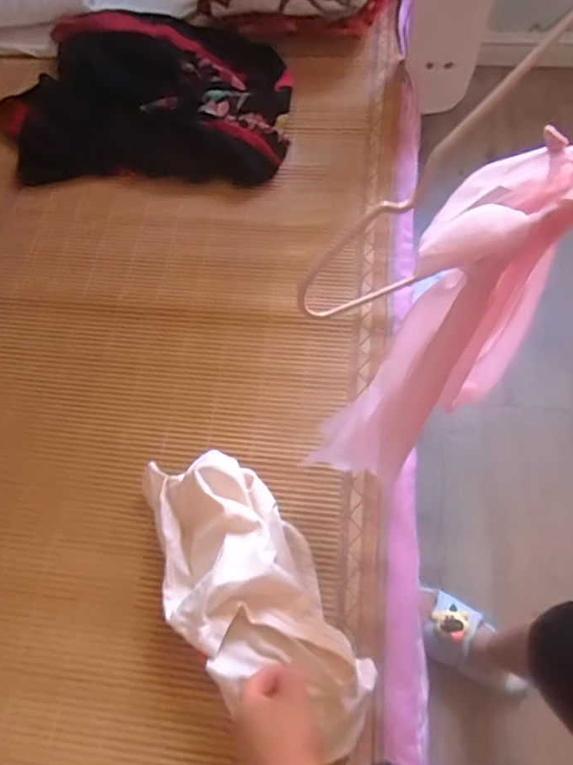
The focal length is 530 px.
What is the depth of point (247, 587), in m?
0.56
